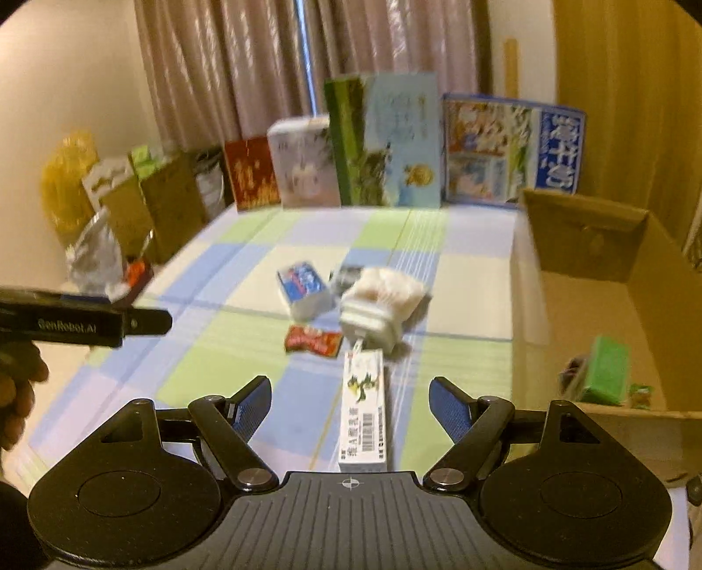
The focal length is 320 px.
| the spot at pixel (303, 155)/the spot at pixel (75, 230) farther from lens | The spot at pixel (75, 230). |
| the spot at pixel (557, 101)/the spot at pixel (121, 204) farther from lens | The spot at pixel (121, 204). |
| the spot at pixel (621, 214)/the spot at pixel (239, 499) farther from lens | The spot at pixel (621, 214). |
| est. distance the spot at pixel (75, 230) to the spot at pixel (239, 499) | 1685 mm. |
